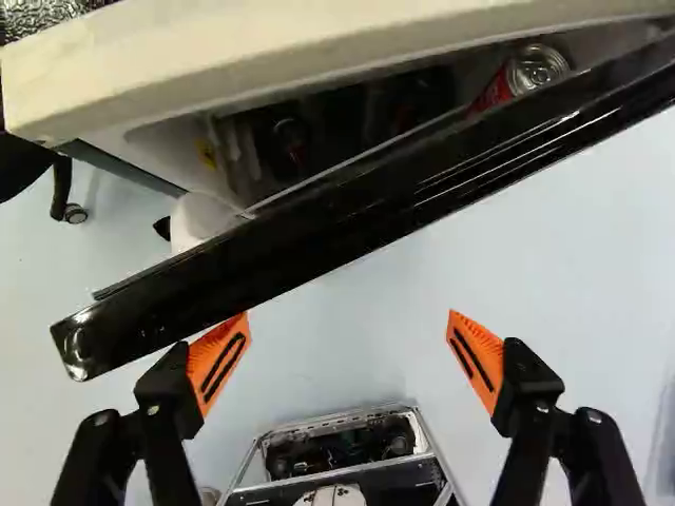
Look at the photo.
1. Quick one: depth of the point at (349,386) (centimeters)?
Somewhere near 89.3 centimeters.
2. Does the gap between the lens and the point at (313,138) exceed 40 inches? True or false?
False
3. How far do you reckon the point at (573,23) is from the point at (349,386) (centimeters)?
Roughly 95.7 centimeters in a straight line.
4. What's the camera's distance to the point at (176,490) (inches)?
Roughly 3.1 inches.
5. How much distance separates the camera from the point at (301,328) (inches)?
35.2 inches from the camera.
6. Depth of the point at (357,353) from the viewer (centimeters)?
The point at (357,353) sits about 89.7 centimeters away.
